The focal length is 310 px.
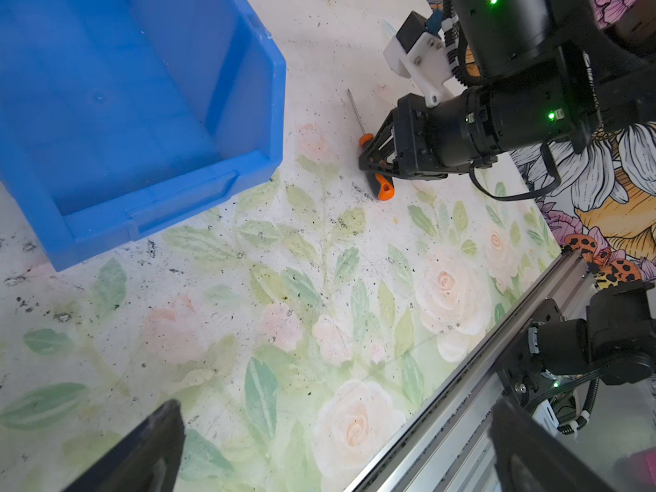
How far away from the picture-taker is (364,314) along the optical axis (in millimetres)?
308

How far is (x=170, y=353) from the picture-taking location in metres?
0.22

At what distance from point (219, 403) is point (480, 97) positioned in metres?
0.29

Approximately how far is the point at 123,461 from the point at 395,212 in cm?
34.3

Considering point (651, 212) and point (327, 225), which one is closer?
point (327, 225)

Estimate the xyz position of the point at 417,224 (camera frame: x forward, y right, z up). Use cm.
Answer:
(39.1, 11.2, 2.6)

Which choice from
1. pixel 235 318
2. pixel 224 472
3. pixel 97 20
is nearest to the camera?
pixel 224 472

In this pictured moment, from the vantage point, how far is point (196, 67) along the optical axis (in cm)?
25.8

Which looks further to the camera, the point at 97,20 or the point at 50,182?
the point at 97,20

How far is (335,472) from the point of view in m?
0.25

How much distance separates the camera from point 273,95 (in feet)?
0.70

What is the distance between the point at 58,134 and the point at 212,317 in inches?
6.34

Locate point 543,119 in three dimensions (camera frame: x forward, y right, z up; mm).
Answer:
(218, 155, 85)

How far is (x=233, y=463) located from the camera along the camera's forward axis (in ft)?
0.71

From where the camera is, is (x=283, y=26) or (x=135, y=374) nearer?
(x=135, y=374)

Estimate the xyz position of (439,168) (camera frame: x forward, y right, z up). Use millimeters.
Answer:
(291, 105, 68)

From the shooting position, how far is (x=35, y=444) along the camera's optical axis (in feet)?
0.58

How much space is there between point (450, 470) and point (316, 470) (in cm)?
14.7

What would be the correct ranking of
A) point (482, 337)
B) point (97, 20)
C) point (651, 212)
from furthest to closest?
point (651, 212), point (482, 337), point (97, 20)

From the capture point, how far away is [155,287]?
8.99 inches

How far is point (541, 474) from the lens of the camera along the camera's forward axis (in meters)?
0.07

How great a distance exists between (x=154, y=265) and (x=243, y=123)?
0.389ft

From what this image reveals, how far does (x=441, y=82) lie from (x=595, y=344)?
31.3 cm
